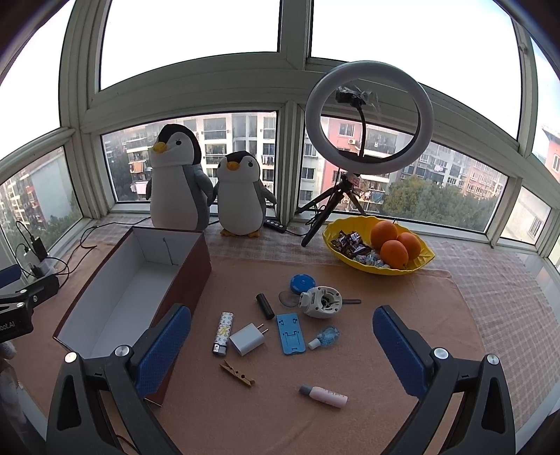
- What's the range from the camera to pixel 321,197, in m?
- about 0.552 meters
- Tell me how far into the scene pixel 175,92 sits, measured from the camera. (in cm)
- about 39.4 centimeters
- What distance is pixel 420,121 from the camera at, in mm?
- about 300 millimeters
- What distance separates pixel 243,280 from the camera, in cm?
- about 44.4 centimeters
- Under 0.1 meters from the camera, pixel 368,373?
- nope
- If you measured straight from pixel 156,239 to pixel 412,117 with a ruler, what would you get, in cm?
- about 66.7 centimeters
